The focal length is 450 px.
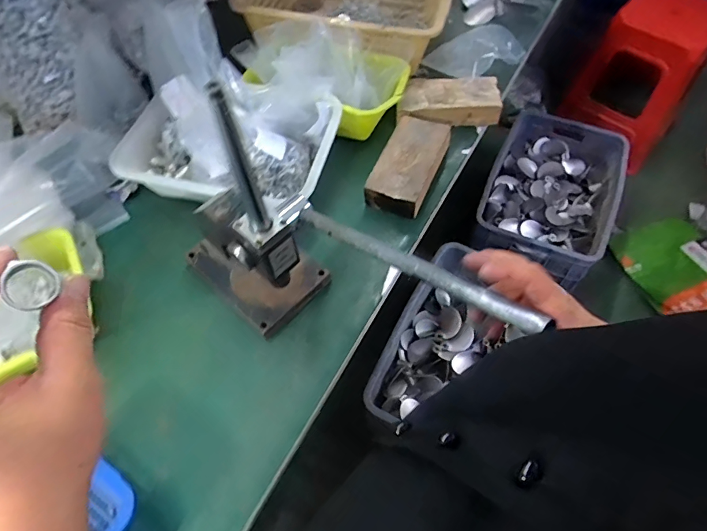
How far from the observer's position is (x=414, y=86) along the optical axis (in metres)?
0.78

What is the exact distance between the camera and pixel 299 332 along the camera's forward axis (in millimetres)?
623

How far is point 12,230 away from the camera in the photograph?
2.274 ft

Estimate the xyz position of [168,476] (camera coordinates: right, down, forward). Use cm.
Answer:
(-21.9, 25.0, 53.3)

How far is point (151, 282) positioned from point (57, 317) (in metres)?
0.50

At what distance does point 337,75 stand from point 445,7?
24.0cm

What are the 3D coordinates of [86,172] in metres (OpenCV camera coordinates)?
(-0.423, -0.147, 0.711)

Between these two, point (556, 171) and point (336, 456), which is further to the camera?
point (556, 171)

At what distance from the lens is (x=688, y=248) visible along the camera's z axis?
1.33 m

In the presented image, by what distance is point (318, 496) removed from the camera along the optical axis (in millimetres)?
1120

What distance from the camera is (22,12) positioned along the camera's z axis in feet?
2.26

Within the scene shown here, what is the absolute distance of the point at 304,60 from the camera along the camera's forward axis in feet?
2.32

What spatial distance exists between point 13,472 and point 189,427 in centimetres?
42.0

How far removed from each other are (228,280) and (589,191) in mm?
1219

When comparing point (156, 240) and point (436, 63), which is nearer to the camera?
point (156, 240)

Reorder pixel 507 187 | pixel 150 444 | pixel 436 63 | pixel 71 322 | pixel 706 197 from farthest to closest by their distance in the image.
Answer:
pixel 706 197 → pixel 507 187 → pixel 436 63 → pixel 150 444 → pixel 71 322

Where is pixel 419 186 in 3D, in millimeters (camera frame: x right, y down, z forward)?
(98, -117, 668)

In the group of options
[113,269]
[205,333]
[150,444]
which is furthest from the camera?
[113,269]

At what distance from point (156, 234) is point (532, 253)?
0.98 m

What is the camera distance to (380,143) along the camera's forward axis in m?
0.79

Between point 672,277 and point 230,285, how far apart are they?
1.30m

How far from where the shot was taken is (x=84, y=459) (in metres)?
0.19

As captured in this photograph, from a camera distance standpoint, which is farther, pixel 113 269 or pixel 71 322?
pixel 113 269
